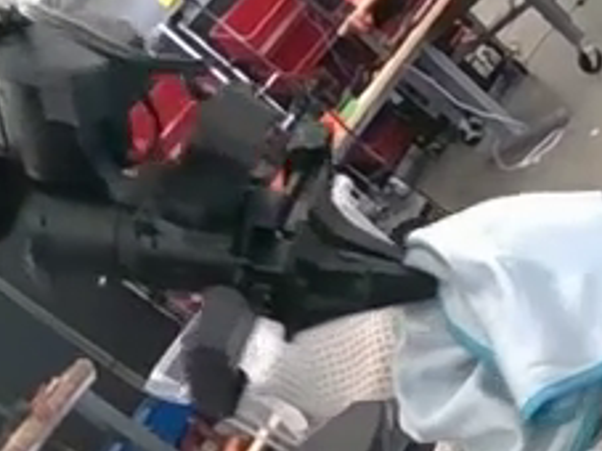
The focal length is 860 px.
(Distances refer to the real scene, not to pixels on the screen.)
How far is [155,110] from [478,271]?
17.0 centimetres

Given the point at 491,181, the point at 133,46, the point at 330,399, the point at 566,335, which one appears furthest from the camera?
the point at 491,181

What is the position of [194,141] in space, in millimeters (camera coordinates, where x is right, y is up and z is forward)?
(-46, 38, 413)

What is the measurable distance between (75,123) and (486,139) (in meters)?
4.44

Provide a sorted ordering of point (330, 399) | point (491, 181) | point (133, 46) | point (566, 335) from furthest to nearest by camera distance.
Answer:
1. point (491, 181)
2. point (330, 399)
3. point (133, 46)
4. point (566, 335)

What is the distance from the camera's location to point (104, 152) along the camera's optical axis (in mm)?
431

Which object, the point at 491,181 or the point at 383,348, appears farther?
the point at 491,181

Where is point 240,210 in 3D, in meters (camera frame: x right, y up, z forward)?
(-0.028, 0.007, 0.432)

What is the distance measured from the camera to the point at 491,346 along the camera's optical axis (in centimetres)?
38.7

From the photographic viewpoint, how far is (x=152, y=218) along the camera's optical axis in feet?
1.44

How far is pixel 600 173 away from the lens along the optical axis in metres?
3.02

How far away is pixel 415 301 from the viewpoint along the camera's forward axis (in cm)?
42.5

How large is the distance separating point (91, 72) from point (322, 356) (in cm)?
25.0

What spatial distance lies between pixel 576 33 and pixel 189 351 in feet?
13.20

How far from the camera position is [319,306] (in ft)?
1.44

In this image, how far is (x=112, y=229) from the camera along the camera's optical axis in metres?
0.44

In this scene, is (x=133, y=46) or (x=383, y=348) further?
(x=383, y=348)

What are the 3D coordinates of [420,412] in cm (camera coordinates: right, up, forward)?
(5.9, -9.1, 40.9)

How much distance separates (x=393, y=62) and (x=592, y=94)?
0.91 metres

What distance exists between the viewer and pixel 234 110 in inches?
16.55

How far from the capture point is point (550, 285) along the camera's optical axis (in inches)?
14.77

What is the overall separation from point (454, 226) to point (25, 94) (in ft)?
0.68
